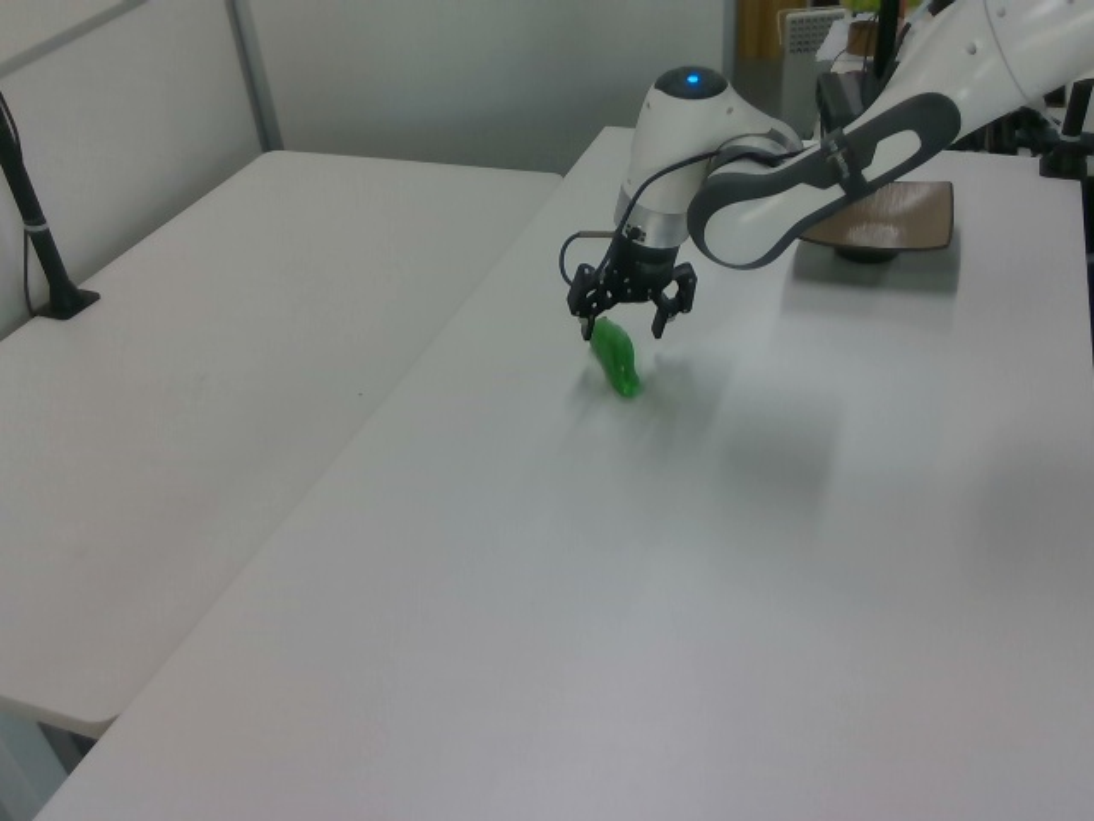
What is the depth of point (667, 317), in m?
1.269
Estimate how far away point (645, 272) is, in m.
1.171
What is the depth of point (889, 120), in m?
0.913
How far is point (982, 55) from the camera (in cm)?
89.2
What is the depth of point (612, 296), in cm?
121.6
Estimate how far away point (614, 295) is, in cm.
121.5
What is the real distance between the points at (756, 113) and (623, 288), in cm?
25.5
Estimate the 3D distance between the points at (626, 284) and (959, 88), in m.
0.426
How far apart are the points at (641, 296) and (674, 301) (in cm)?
5.2
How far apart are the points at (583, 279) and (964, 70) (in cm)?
45.9
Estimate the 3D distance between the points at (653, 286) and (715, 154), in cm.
19.6
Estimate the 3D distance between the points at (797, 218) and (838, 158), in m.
0.067
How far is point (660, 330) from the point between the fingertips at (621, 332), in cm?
4.8
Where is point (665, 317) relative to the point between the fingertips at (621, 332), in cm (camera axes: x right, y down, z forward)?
5.3, -1.7, -2.1
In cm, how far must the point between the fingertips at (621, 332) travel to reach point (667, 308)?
6.8
